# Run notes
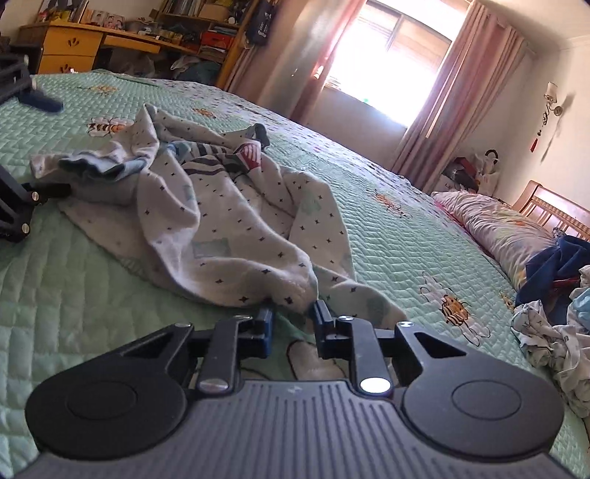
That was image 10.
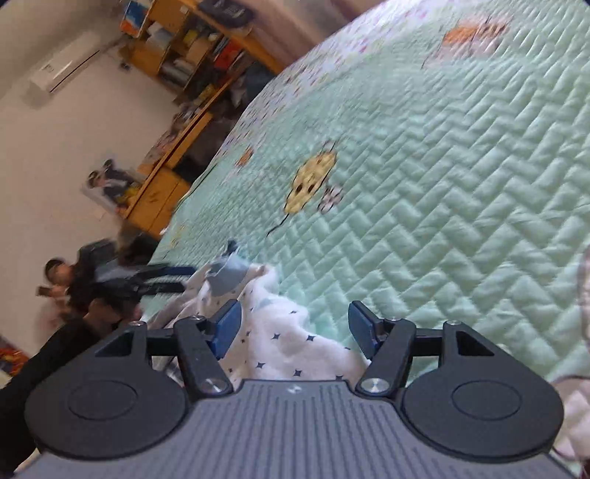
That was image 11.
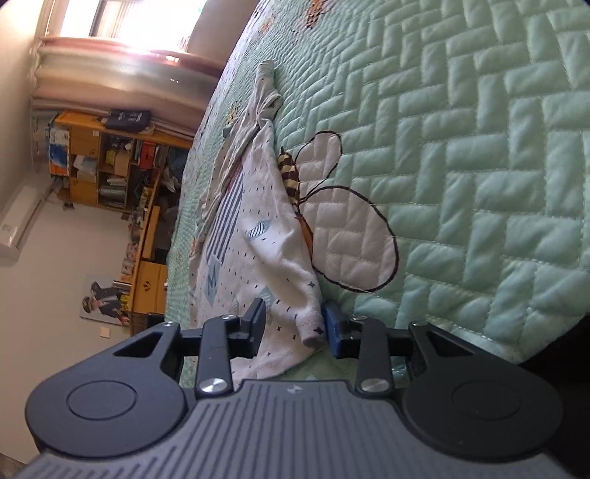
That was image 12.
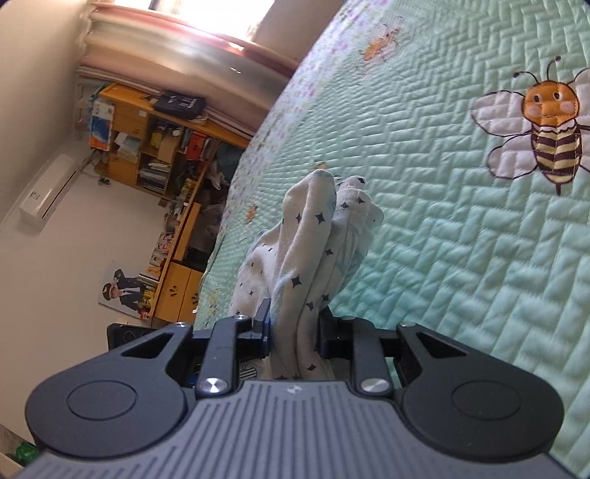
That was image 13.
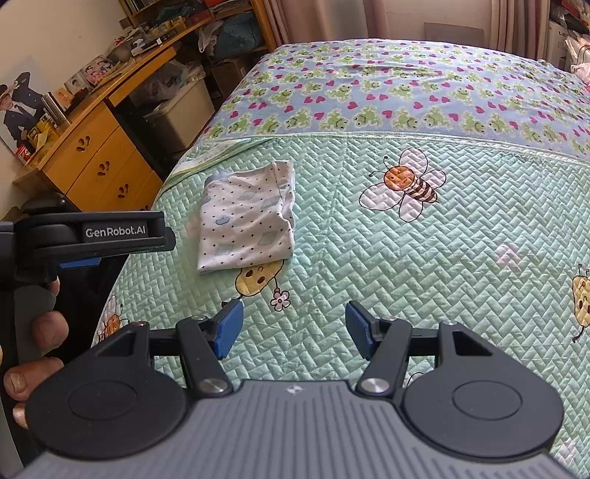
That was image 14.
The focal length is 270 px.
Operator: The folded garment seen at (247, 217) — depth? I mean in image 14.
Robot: 46.7 cm
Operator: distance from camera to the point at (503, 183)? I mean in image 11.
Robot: 12.3 cm
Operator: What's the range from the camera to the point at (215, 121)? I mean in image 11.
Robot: 219.1 cm
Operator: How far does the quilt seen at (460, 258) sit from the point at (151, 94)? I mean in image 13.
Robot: 266.6 cm
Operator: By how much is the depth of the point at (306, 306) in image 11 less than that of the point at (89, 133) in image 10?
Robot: 9.6 cm
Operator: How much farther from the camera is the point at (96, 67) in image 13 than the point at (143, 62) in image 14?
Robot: 75.8 cm
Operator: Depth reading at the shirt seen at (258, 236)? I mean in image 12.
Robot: 25.5 cm
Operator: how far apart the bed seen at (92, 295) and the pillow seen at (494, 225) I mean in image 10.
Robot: 119.1 cm
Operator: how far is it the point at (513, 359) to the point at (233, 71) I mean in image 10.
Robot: 252.9 cm
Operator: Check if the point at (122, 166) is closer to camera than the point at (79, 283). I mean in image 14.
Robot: No
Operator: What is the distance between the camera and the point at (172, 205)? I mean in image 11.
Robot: 165.1 cm
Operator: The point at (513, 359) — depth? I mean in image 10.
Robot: 28.3 cm
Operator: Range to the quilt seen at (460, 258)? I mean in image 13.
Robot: 16.2 cm
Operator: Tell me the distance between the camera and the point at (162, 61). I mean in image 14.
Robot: 109.3 cm
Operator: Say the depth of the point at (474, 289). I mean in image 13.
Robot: 14.3 cm
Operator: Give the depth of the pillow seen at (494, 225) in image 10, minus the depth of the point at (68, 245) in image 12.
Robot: -111.7 cm
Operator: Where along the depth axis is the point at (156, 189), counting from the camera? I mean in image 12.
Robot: 231.1 cm
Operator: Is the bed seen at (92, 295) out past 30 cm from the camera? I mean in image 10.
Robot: No
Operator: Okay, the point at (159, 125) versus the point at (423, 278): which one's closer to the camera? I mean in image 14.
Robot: The point at (423, 278)
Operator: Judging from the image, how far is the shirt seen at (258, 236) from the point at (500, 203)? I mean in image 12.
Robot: 20.7 cm
